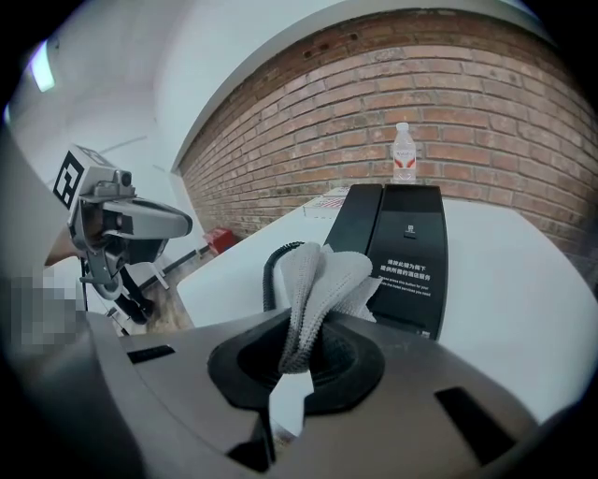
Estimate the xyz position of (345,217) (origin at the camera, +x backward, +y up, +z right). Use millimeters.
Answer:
(-167, 25, 55)

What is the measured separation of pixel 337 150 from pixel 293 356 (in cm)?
60.7

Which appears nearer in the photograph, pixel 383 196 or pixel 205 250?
pixel 383 196

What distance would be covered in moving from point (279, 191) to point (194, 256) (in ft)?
7.485

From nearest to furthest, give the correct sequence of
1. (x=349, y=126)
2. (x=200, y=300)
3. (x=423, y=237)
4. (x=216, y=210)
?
(x=423, y=237), (x=200, y=300), (x=349, y=126), (x=216, y=210)

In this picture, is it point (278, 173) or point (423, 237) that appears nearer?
point (423, 237)

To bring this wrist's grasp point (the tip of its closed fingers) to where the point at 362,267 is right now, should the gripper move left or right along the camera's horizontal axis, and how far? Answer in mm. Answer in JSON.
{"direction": "right", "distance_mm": 56}

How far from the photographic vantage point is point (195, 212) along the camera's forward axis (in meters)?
1.971

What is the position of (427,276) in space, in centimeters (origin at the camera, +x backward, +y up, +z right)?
(-8.7, -3.0, 10.1)

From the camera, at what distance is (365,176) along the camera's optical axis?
47.9 cm

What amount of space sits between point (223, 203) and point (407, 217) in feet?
4.630

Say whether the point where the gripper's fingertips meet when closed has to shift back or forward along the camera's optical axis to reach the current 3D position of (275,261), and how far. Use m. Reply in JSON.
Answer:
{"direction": "forward", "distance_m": 0.126}

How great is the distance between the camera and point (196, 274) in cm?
25.0

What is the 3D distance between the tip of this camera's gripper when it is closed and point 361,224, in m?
0.109

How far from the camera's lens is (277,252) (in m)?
0.248

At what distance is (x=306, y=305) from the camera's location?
0.306ft

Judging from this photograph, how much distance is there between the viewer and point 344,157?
1.604ft

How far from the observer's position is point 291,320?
0.087 metres

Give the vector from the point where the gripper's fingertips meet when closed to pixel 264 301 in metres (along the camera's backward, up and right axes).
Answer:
(-0.052, -0.023, -0.035)

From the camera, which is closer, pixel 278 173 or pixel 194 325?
pixel 194 325

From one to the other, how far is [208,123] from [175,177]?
1.496 m

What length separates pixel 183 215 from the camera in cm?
13.5

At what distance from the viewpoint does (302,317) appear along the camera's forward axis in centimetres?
8.8

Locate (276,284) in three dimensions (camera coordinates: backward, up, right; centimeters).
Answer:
(-18.7, -6.5, -3.3)

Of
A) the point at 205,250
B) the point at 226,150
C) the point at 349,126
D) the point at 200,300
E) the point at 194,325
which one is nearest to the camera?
the point at 194,325

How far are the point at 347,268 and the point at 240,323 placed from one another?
84 millimetres

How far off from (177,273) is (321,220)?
2463 millimetres
